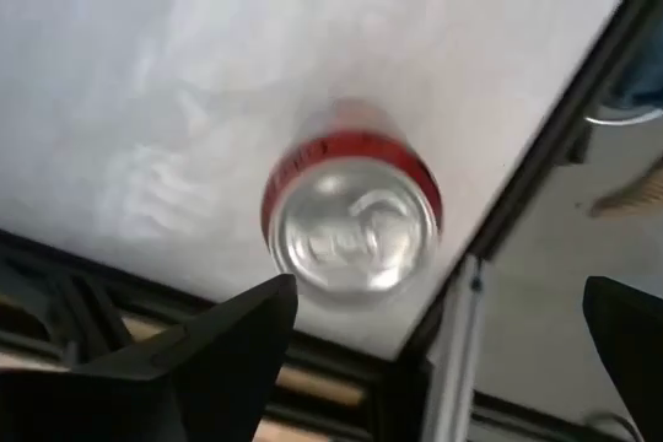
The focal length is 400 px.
The silver can — depth? Report lengths in m. Just the number. Answer: 0.124
Q: lateral offset of the silver can from the end effector's fingertips. Report lengths in m. Just the number. Count left as positive. Answer: 0.022
